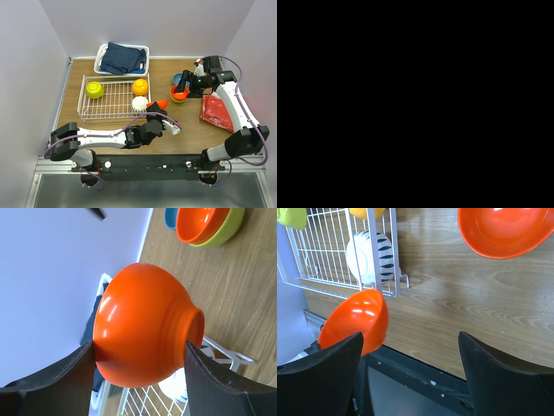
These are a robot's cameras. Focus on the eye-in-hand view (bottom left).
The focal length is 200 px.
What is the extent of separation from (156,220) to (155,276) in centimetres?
52.0

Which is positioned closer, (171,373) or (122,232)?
(171,373)

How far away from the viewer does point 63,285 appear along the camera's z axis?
0.654 m

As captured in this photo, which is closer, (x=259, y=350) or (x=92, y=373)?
(x=92, y=373)

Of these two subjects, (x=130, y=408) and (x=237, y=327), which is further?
(x=130, y=408)

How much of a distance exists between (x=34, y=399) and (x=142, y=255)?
2.079ft

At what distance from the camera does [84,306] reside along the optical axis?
70.3cm

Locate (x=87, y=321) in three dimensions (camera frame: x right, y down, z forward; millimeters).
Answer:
(-179, 33, 725)

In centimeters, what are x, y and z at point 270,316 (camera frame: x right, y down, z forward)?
(17.9, 0.6, 26.1)

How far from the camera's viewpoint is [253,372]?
0.270 meters

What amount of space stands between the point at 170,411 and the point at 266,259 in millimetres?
343

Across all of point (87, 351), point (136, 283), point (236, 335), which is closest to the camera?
point (87, 351)

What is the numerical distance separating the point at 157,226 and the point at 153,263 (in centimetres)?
10.9

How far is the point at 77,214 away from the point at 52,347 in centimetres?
44.1

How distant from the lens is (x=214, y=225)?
284mm

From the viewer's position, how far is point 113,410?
2.307 feet

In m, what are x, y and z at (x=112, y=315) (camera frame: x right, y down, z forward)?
(-0.017, 0.002, 0.134)

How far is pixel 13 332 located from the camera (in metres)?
0.649

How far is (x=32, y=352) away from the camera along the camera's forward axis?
27.35 inches

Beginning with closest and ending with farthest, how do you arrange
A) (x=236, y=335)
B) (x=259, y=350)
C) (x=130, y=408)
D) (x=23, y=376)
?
(x=259, y=350) < (x=236, y=335) < (x=130, y=408) < (x=23, y=376)

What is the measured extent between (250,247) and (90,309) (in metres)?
0.541

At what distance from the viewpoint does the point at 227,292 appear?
33.1 cm

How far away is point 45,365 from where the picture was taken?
0.729m
